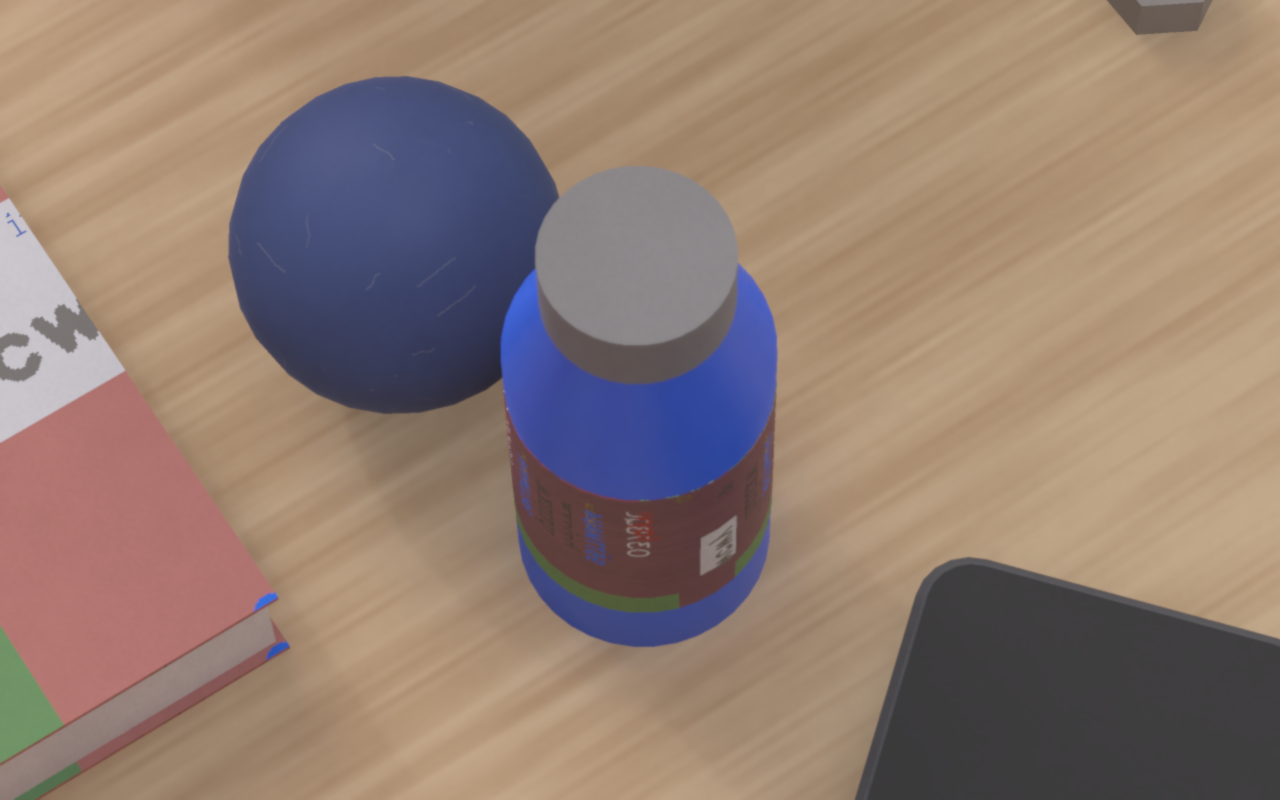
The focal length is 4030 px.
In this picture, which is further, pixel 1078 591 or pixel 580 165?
pixel 580 165

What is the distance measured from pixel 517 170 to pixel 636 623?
0.08m

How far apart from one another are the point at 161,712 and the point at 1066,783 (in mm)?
150

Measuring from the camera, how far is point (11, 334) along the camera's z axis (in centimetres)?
67.8

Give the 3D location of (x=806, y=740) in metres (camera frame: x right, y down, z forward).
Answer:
(0.028, 0.056, 0.669)

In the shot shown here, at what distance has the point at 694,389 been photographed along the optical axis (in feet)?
1.99

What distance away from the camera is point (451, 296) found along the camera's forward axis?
653 millimetres

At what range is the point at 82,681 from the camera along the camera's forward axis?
2.136 ft

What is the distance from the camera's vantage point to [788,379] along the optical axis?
27.46 inches

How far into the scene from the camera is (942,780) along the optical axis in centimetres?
65.7

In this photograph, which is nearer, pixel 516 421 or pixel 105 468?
pixel 516 421

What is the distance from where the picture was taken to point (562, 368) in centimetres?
60.6

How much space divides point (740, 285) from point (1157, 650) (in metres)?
0.11

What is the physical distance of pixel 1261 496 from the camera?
68.7 centimetres

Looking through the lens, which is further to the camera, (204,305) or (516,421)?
(204,305)

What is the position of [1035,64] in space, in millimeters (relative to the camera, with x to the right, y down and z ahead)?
(71, -60, 724)

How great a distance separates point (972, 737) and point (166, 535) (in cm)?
13.6
